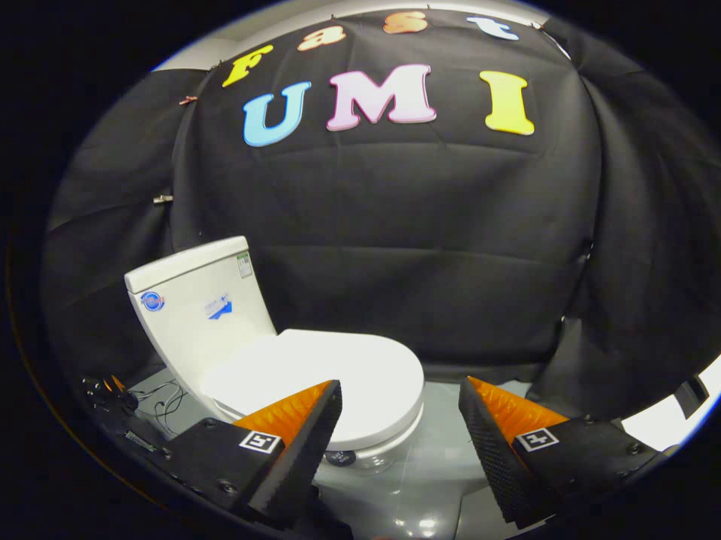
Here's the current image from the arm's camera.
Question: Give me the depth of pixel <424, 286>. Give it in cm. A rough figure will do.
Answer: 77 centimetres

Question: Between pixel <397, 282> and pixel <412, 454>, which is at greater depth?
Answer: pixel <397, 282>

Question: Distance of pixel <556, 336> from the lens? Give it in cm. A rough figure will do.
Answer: 66 centimetres

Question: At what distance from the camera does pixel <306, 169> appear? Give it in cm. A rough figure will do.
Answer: 78 centimetres

